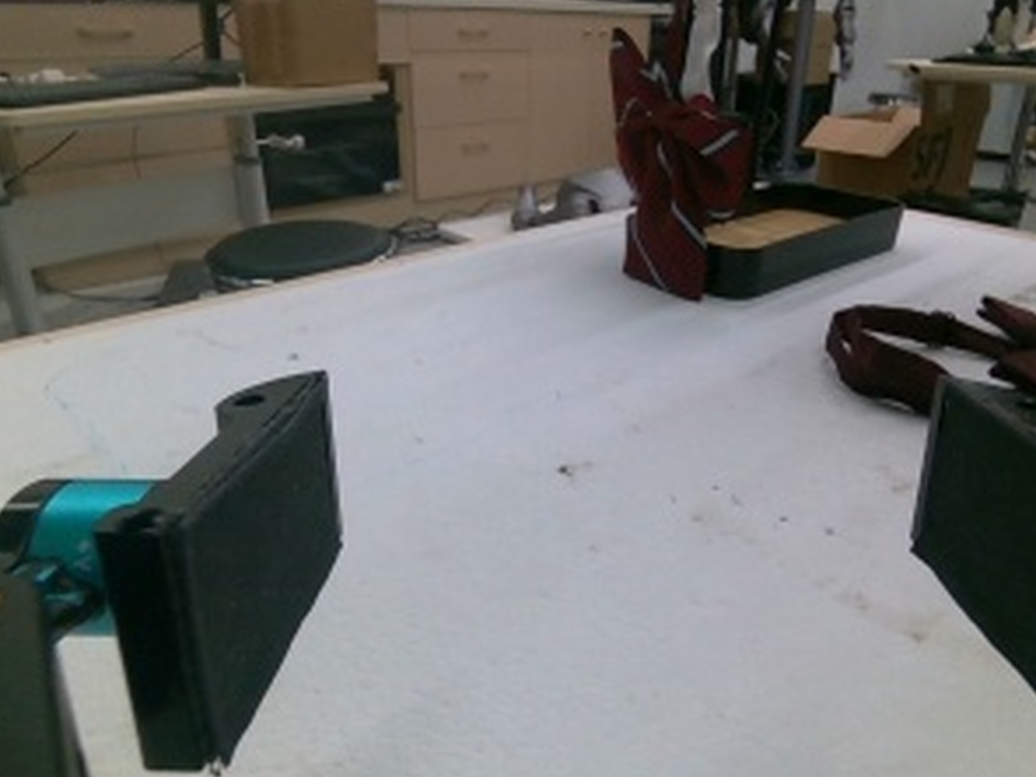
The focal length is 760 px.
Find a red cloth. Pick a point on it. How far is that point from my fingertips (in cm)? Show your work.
Where the fingertips would meet: pixel (618, 431), depth ≈ 11.4 cm
Red cloth: pixel (684, 148), depth ≈ 39.4 cm
Ahead = object depth − fingertip depth = 39.4 − 11.4 = 28.0 cm
Right of the fingertips ≈ 5.8 cm
Down from the fingertips ≈ -12.8 cm
Straight-line distance = √(ahead² + right² + down²) = √(28.0² + 5.8² + (-12.8)²) = 31.3 cm
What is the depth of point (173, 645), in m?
0.068
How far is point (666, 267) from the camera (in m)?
0.429
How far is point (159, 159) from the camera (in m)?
2.071
